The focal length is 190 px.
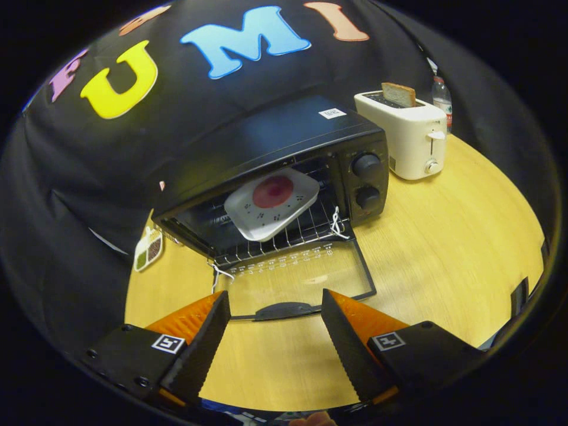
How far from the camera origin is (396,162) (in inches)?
12.30

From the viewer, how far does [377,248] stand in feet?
0.85

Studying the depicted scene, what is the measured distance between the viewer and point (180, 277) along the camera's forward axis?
375 millimetres

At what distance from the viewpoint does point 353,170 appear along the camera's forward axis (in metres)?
0.21

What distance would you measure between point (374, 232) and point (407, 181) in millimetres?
159

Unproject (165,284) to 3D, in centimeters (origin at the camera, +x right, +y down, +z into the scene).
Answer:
(-29.0, 20.2, 37.2)

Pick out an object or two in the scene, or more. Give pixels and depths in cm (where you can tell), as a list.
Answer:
- plastic bottle (441, 97)
- black toaster oven (273, 148): 20.6 cm
- white pop-up toaster (412, 136): 23.5 cm
- white square plate (273, 205): 32.9 cm
- wooden table (444, 236)

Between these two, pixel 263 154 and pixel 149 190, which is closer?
pixel 263 154

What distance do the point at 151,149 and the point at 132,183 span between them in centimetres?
18.0

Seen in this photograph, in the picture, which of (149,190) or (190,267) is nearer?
(190,267)

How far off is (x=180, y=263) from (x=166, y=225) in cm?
23.8

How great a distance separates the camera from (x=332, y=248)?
0.29 m

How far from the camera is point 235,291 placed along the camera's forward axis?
294 millimetres

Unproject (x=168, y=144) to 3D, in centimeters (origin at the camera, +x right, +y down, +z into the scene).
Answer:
(-37.7, -26.1, 50.3)

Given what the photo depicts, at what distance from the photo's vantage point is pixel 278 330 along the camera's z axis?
8.53 inches

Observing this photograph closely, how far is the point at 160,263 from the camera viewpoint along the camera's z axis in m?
0.45

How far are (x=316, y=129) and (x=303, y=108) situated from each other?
10.4 centimetres
